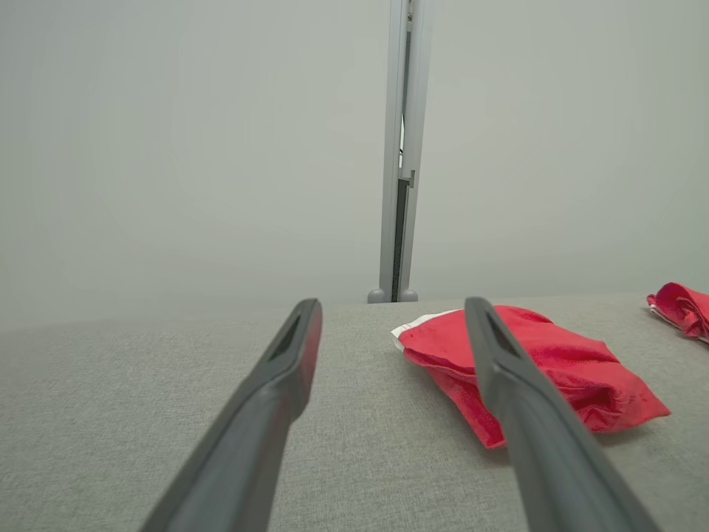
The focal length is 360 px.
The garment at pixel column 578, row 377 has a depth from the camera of 24.6cm.
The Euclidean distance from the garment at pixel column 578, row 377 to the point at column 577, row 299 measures 30.9cm.
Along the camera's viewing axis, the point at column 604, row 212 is 78.9cm out.
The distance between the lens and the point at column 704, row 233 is 82.9cm.
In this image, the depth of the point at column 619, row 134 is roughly 72.3cm.
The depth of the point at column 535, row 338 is 29.9cm.
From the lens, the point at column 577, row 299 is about 50.3cm away.
